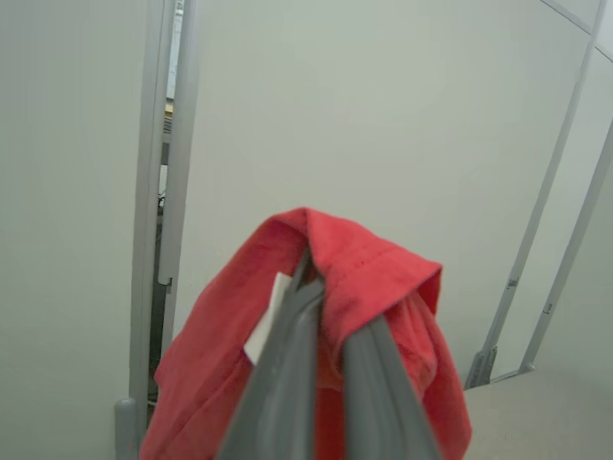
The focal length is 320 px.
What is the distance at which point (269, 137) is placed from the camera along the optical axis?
56.7 centimetres

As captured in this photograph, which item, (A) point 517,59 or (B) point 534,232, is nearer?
(A) point 517,59

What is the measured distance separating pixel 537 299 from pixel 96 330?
1.20 meters

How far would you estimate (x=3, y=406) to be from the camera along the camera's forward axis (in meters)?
0.55

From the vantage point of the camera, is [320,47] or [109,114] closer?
[109,114]

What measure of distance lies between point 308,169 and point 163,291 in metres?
0.35

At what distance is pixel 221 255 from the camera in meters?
0.61

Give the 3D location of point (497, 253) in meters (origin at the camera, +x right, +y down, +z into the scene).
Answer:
(0.597, 0.076, 0.928)

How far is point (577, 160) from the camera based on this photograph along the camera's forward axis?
83.3cm

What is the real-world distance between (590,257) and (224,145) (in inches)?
39.85

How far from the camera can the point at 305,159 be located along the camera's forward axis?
604 mm

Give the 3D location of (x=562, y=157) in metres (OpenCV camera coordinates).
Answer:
(0.778, -0.222, 0.870)

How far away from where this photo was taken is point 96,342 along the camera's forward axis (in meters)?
0.58

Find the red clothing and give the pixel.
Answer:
(373,274)

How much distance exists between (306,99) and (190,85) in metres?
0.19

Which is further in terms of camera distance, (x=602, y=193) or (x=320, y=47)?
(x=602, y=193)

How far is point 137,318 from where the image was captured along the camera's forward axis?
1.946 feet

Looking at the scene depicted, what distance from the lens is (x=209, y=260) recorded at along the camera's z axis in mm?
605

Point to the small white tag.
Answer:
(264, 319)
